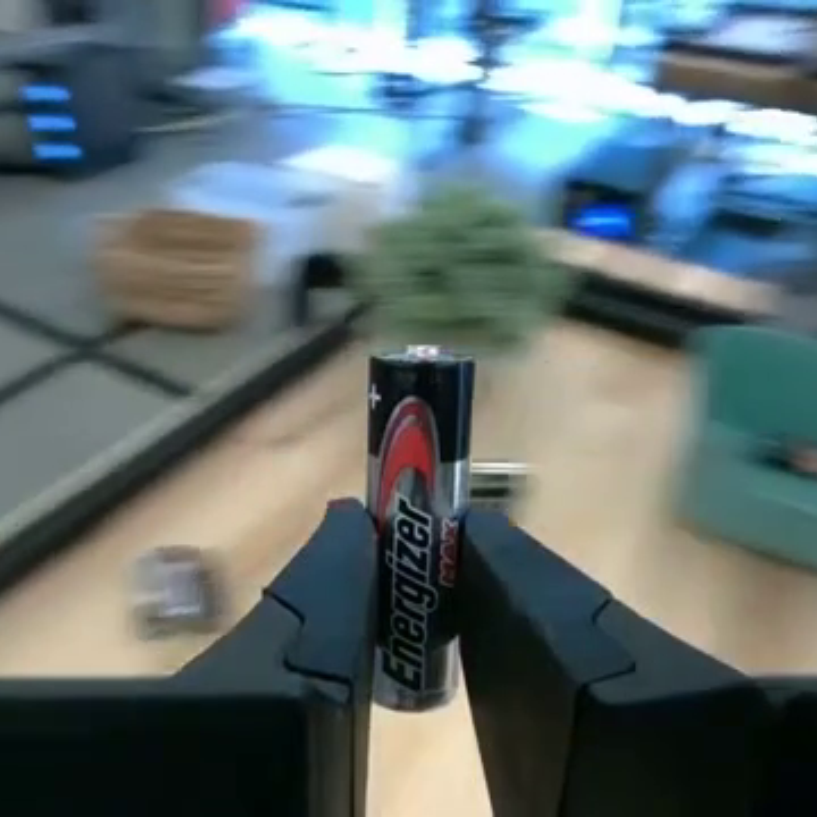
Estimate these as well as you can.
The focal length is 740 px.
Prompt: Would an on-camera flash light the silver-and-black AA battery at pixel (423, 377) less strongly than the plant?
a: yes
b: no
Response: b

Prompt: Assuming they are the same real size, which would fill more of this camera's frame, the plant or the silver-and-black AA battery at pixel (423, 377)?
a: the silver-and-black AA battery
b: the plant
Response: a

